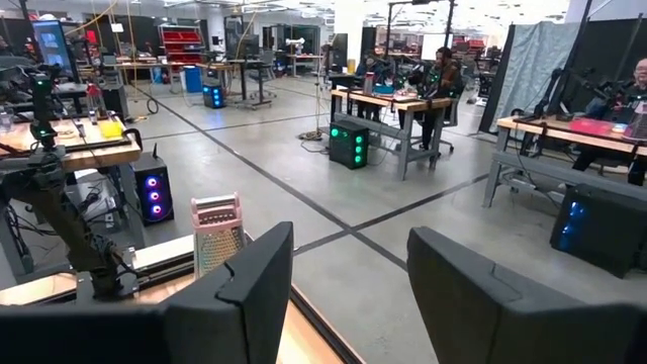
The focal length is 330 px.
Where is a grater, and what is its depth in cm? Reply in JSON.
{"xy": [218, 241], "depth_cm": 78.0}
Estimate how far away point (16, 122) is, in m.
2.06
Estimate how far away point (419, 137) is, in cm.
402.5
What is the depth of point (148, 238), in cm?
244.3
